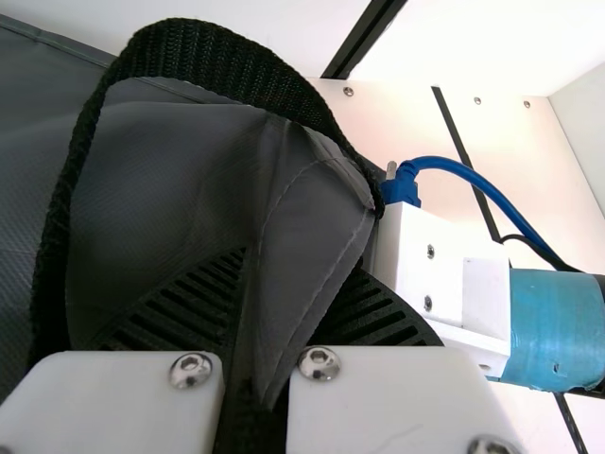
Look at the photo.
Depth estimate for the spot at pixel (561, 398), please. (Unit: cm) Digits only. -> 44.9
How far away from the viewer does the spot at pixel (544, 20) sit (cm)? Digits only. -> 46.7
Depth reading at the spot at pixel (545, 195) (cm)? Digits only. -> 58.1
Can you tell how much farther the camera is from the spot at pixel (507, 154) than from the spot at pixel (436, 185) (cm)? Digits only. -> 9.7
